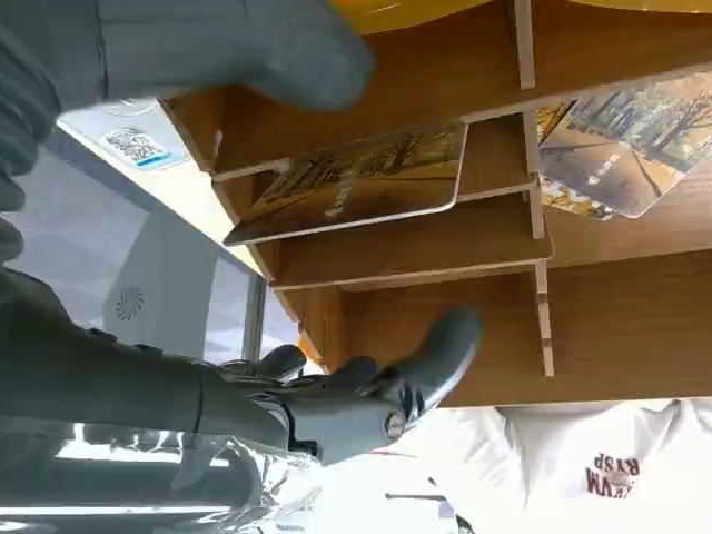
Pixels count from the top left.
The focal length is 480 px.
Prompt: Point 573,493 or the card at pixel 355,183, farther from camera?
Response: point 573,493

